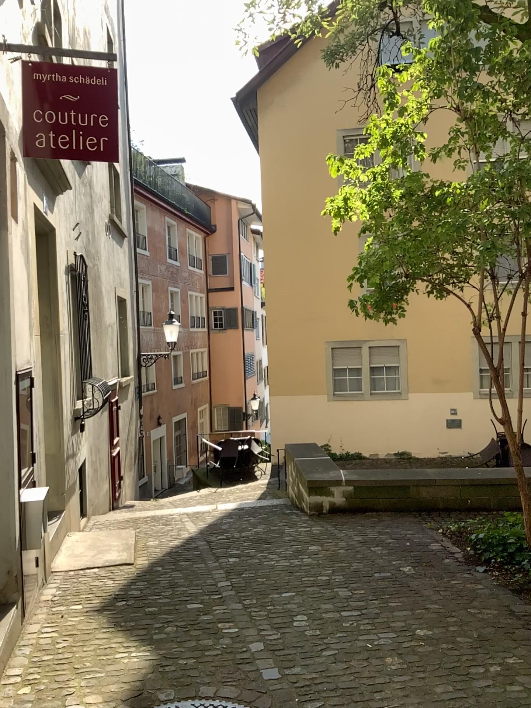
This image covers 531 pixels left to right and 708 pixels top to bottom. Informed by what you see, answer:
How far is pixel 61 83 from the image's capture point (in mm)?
2889

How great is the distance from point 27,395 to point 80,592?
58.7 inches

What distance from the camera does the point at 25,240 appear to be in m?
3.57

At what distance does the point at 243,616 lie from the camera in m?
3.62

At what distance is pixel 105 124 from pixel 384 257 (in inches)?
103

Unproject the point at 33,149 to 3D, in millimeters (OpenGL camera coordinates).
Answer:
(-1126, 977, -2859)

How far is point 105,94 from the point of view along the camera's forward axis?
9.63 feet

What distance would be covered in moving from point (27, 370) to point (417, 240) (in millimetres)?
2823

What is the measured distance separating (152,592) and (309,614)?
114 centimetres

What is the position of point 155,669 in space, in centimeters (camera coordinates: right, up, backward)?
(-55, -157, -293)

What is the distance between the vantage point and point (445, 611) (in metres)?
3.65

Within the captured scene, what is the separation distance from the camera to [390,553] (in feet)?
16.1

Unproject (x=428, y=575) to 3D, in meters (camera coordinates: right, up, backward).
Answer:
(1.19, -1.64, -4.34)

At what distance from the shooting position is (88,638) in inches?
130

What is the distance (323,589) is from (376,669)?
3.92ft

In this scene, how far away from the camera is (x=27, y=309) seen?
11.7 feet

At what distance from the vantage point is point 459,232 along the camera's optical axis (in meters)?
3.90
